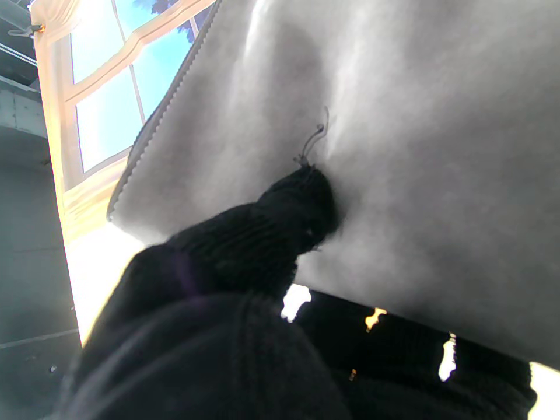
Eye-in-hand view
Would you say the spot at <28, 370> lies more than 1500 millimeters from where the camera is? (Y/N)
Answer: Y.
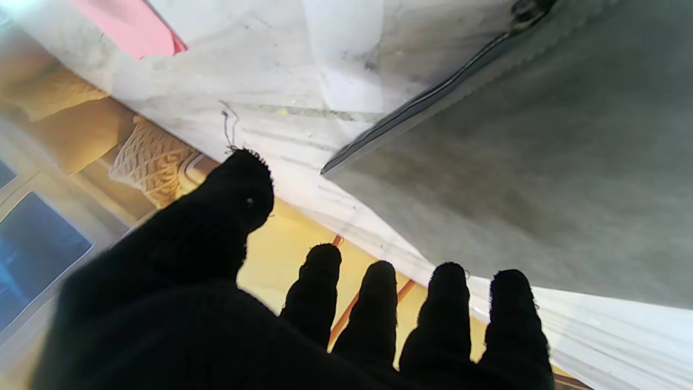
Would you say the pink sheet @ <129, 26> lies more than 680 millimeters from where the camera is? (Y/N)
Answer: N.
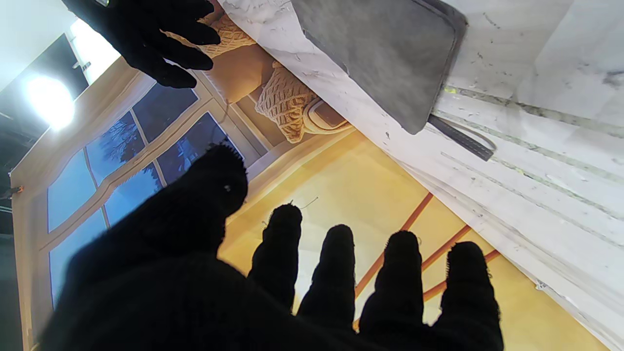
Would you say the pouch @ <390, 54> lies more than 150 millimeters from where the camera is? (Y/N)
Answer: Y.
